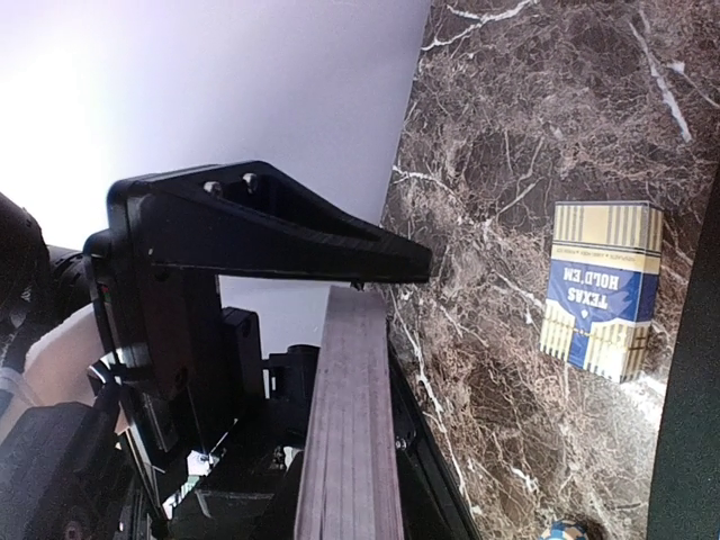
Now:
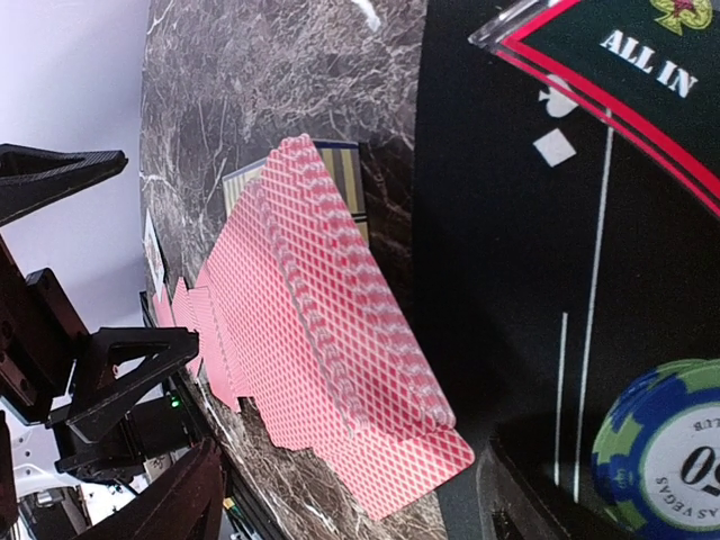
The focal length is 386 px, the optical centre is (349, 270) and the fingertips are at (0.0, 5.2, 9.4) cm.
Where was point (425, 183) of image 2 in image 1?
[705, 245]
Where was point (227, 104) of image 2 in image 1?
[544, 144]
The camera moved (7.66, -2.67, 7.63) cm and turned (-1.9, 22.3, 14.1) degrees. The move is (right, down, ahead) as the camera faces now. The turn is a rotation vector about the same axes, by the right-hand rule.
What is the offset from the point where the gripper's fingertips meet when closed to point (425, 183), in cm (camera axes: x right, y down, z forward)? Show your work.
In image 1: (705, 245)
Lens distortion: too large to triangulate
Depth by eye ≈ 9.8 cm
Right of the camera = (x - centre x) × depth / focal length = (425 - 349) × 9.8 / 386 = 1.9 cm
Down from the camera = (y - centre y) × depth / focal length = (183 - 270) × 9.8 / 386 = -2.2 cm
From the fingertips = (right, down, depth) - fingertips = (1.9, -2.2, 9.8) - (0.0, 5.2, 9.4) = (1.9, -7.4, 0.4) cm
Would closing now pinch that exact spot? no
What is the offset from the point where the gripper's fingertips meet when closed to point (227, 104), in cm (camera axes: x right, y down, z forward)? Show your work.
In image 1: (544, 144)
Lens distortion: too large to triangulate
Depth by eye ≈ 18.5 cm
Right of the camera ≈ -6.5 cm
Down from the camera ≈ -8.9 cm
From the fingertips = (right, down, depth) - fingertips = (-6.5, -8.9, 18.5) - (0.0, 5.2, 9.4) = (-6.5, -14.1, 9.1) cm
Would closing now pinch that exact spot? no
